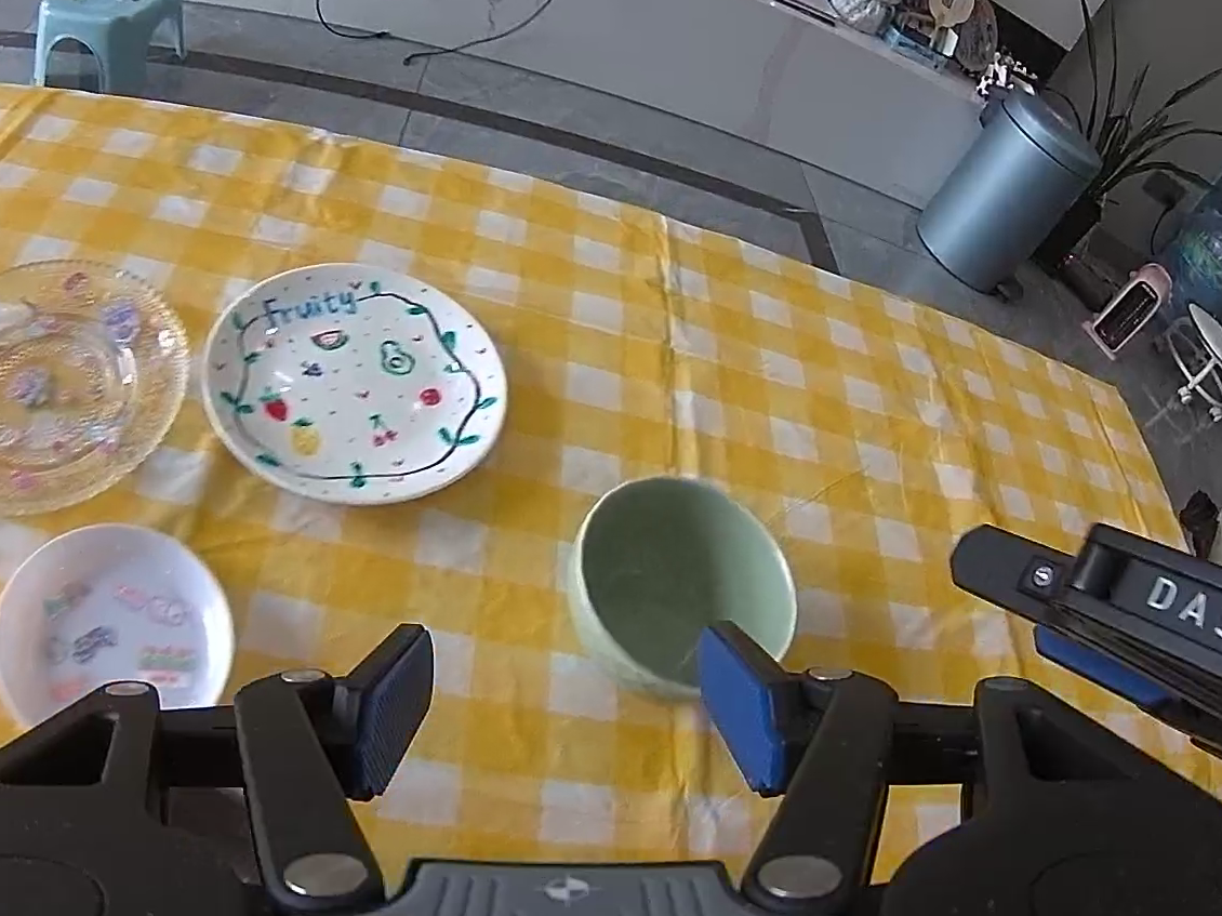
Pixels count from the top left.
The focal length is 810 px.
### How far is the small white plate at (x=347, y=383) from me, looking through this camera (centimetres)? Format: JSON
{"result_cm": 37.0}

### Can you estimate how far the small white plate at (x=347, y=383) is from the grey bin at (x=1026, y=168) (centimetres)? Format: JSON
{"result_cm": 146.4}

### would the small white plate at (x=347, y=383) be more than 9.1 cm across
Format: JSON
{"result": true}

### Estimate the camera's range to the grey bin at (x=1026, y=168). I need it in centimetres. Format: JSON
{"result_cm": 131.1}

